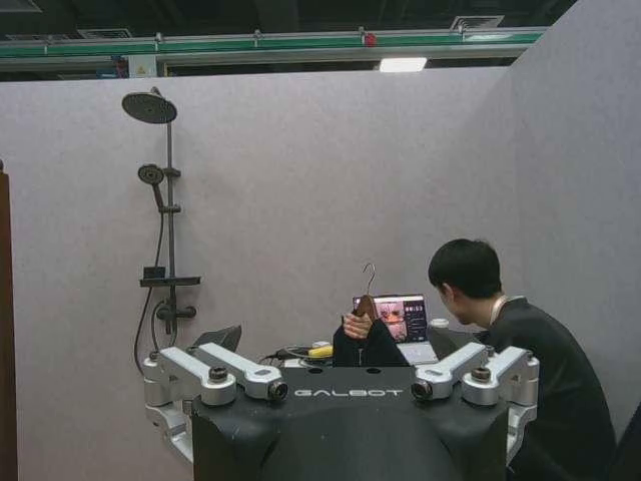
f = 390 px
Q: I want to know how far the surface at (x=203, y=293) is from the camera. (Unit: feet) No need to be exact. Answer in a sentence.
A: The distance from the camera to the surface at (x=203, y=293) is 7 ft.
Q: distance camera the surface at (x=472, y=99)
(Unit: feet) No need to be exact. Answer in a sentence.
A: The range from the camera to the surface at (x=472, y=99) is 7 ft.
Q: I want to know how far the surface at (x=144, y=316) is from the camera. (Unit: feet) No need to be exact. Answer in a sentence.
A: From the viewpoint of this photo, the surface at (x=144, y=316) is 7 ft away.
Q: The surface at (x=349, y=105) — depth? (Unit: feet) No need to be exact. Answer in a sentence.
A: The z-distance from the camera to the surface at (x=349, y=105) is 7 ft.
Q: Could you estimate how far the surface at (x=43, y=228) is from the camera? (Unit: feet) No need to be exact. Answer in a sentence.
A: The distance between the lens and the surface at (x=43, y=228) is 7 ft.
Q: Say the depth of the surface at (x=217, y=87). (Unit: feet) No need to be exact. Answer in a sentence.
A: Measured from the camera, the surface at (x=217, y=87) is 7 ft away.
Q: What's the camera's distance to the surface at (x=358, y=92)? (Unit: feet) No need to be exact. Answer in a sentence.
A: Looking through the camera, the surface at (x=358, y=92) is about 7 ft away.
